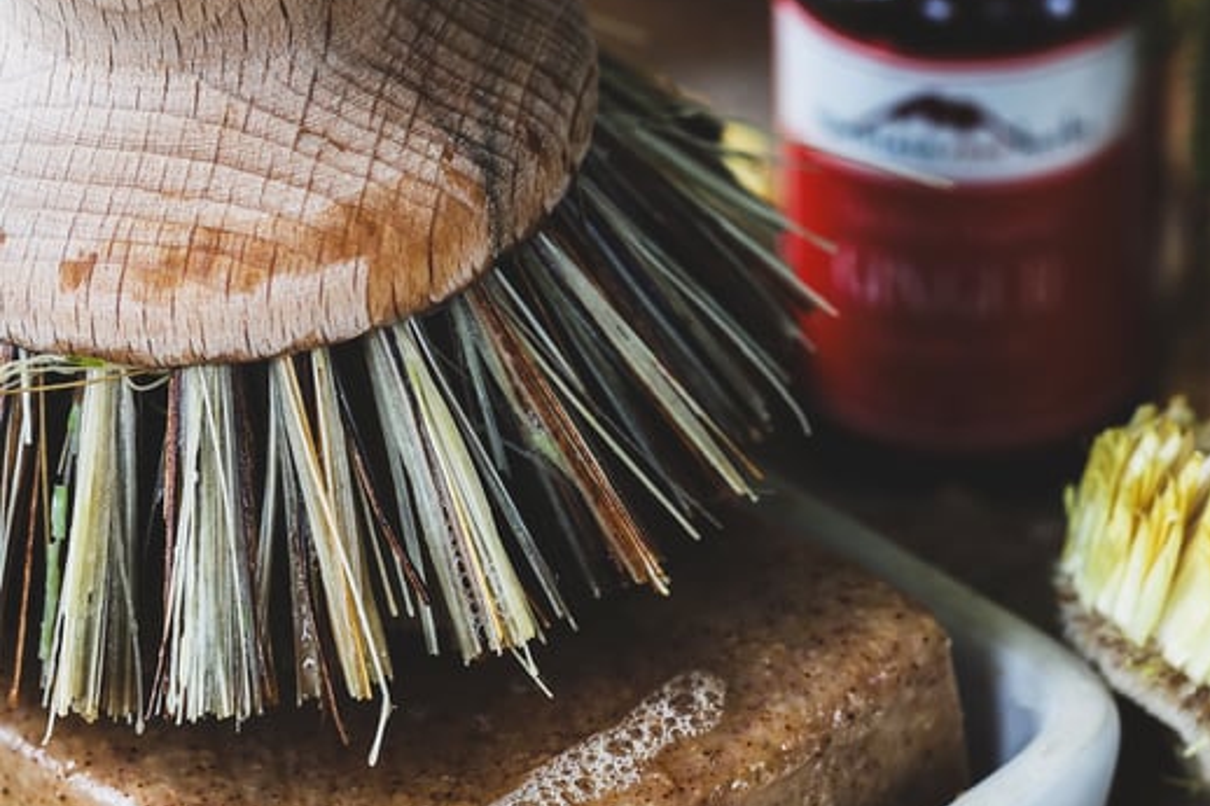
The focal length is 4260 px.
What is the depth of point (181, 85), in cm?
29.6
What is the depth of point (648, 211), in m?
0.318
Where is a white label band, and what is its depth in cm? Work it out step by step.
Pixel: (951, 103)
Edge pixels: (774, 94), (1134, 117)
Span in the image = sqrt((1134 - 774)^2 + (117 - 94)^2) = 361 px
Physical span ≈ 3.2 cm
Depth = focal length * physical span / span in the image = 4260 * 3.2 / 361 = 37.8 cm
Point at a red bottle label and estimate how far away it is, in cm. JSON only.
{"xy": [965, 237], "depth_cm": 38.9}
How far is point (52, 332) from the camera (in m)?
0.293
